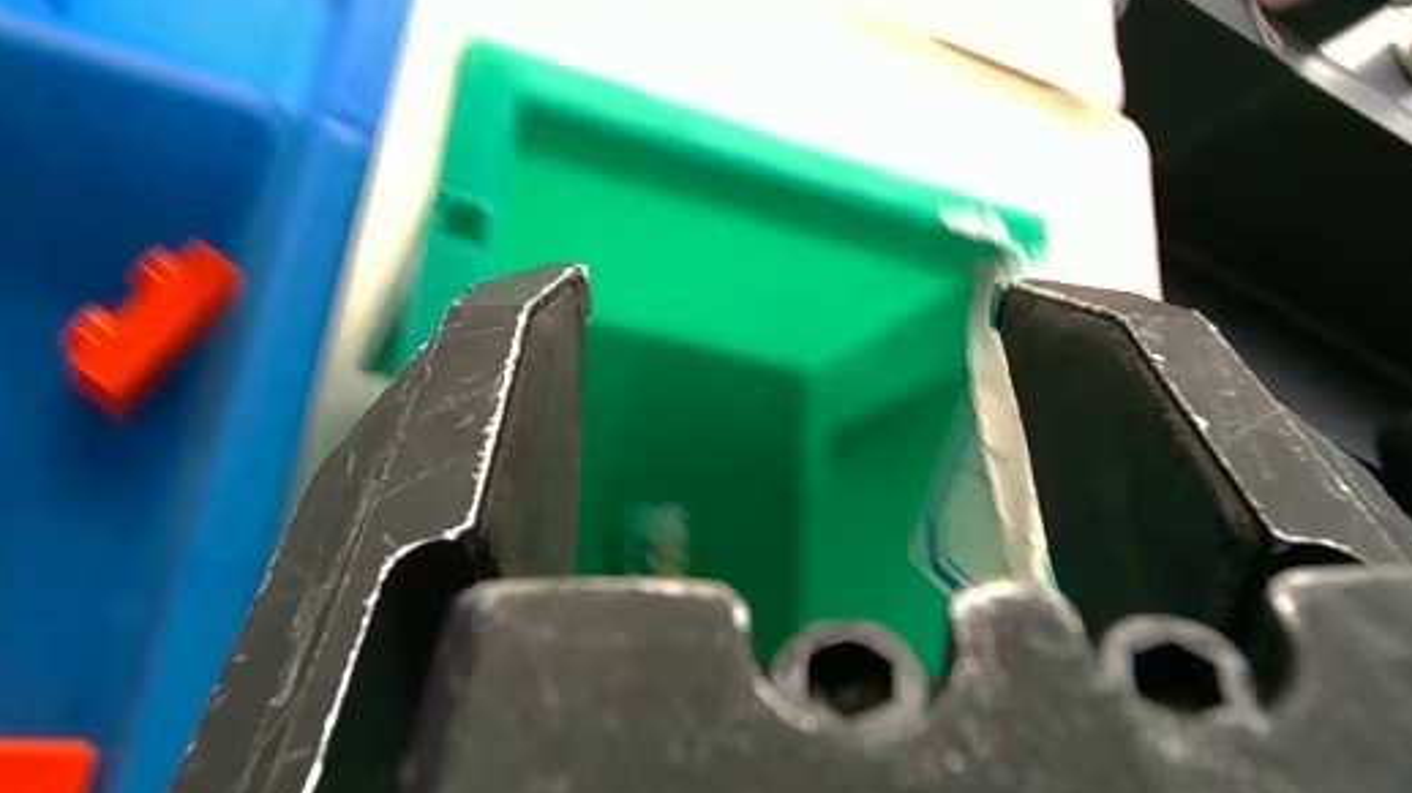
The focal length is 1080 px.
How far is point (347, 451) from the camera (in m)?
0.069
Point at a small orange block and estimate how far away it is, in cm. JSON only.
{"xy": [124, 352], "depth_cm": 18.3}
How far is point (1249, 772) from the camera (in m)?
0.054
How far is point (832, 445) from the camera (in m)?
0.249
